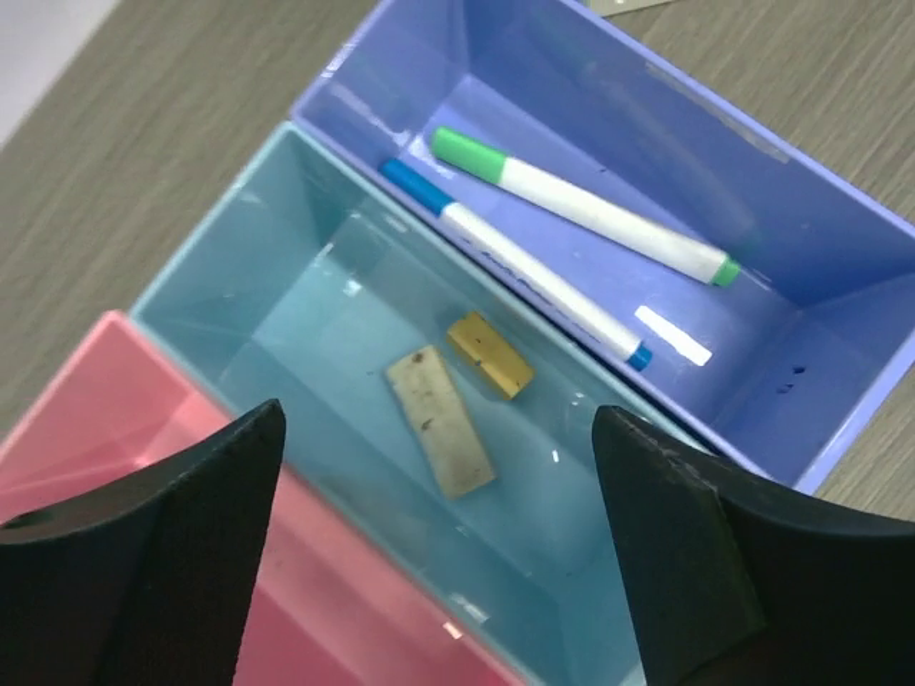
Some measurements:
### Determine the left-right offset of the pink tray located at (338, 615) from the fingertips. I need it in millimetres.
43 left

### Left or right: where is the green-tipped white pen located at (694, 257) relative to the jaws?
right

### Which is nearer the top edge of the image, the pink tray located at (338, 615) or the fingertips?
the fingertips

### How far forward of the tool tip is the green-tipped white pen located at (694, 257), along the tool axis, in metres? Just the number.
0.068

